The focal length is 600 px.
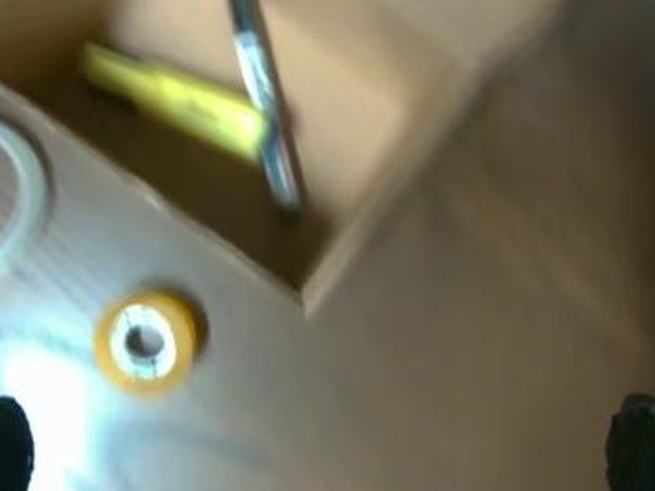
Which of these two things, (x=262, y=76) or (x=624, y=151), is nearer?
(x=262, y=76)

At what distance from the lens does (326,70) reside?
35.2cm

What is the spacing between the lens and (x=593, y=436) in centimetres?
37.5

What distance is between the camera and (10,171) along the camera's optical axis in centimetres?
33.7

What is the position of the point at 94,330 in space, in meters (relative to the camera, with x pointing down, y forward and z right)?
(0.049, 0.345, -0.135)

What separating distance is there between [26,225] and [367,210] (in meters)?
0.19

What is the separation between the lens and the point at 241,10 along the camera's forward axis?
0.34 m

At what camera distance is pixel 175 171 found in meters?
0.35

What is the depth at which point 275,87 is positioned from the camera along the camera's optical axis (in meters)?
0.34

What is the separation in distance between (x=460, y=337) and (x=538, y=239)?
7.7cm

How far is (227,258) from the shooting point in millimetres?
352

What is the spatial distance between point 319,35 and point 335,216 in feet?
0.34

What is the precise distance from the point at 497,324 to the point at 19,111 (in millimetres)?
311

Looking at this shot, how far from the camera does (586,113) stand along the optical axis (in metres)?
0.37

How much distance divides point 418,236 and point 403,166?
0.07 m

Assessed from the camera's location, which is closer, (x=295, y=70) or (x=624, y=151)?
(x=295, y=70)

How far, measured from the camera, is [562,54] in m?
0.37

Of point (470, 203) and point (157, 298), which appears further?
point (470, 203)

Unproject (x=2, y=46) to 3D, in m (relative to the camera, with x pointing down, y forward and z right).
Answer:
(-0.092, 0.269, -0.151)

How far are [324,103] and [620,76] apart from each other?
0.618ft

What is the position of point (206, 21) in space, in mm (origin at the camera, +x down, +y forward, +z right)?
(-132, 346, -71)
